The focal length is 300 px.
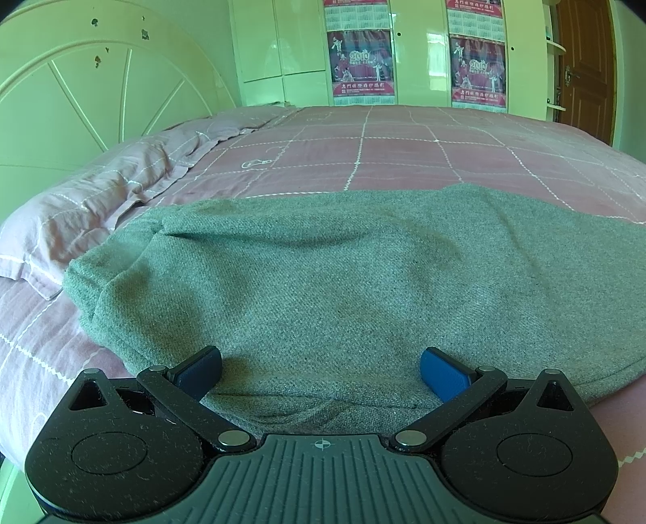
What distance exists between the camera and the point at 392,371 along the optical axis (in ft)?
0.45

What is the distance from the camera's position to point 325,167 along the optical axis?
445 millimetres

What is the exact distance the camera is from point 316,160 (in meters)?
0.48

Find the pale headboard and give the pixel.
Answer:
[81, 89]

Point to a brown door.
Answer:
(586,61)

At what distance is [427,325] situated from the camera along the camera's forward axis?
6.12 inches

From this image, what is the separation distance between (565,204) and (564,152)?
40.4 centimetres

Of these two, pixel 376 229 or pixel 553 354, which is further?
pixel 376 229

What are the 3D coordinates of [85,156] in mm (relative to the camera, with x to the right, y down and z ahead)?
(-697, -364, 621)

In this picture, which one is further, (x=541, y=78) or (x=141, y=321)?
(x=541, y=78)

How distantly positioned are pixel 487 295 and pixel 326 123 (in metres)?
0.75

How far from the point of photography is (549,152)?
51.2 cm

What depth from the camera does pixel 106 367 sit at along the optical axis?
154mm

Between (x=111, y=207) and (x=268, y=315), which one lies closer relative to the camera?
(x=268, y=315)

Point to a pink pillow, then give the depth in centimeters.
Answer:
(81, 218), 32.3 centimeters

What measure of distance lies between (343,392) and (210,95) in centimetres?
161.2

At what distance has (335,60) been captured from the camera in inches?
59.02

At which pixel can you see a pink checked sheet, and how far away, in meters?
[404, 149], 0.492 meters

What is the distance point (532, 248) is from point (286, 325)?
0.21 meters

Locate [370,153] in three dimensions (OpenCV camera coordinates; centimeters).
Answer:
(7.9, -21.7, 48.0)

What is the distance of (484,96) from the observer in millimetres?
1486
